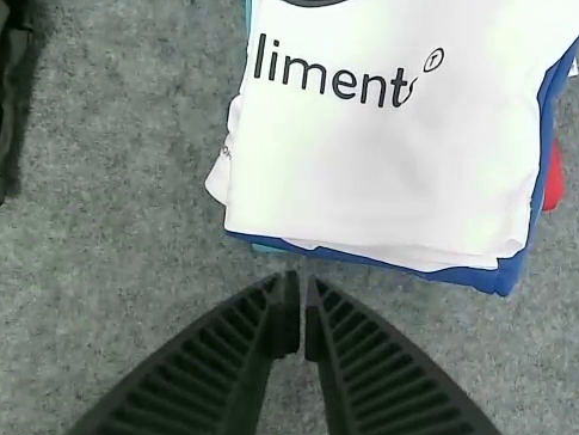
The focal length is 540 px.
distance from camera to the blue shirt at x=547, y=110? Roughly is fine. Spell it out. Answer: twenty-three centimetres
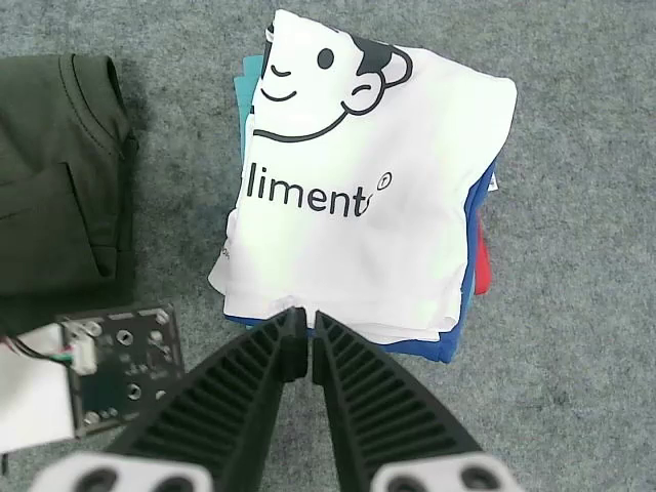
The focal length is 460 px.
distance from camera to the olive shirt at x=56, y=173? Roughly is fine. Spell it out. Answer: twenty-seven centimetres
